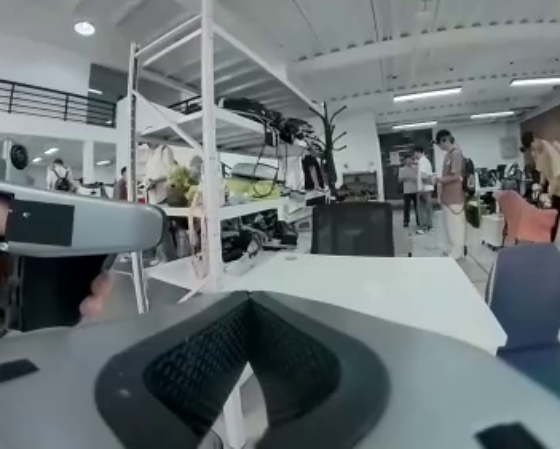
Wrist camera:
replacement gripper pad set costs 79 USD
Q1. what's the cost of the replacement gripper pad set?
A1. The replacement gripper pad set costs 79 USD.

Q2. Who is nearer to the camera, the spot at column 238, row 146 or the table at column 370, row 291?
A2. table at column 370, row 291

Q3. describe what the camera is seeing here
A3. A bright, open workshop or office space with a white desk, a cluttered white metal shelf and several people standing in the background, seen past a gray and black gripper.

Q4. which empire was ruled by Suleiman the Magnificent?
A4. Suleiman the Magnificent ruled the Ottoman Empire.

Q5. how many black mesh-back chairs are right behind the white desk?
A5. There is one.

